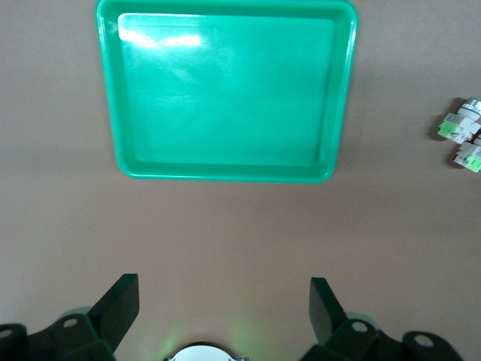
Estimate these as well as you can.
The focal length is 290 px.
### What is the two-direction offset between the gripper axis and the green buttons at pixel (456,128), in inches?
12.6in to the right, 4.7in up

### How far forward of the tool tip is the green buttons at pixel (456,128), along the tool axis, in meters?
About 0.268m

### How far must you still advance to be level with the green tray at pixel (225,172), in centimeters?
About 30.4cm

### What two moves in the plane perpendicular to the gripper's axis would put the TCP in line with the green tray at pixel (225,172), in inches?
0.7in to the left, 2.1in up

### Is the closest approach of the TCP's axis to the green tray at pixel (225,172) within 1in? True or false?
False

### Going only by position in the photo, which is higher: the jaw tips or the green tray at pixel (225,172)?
The green tray at pixel (225,172)

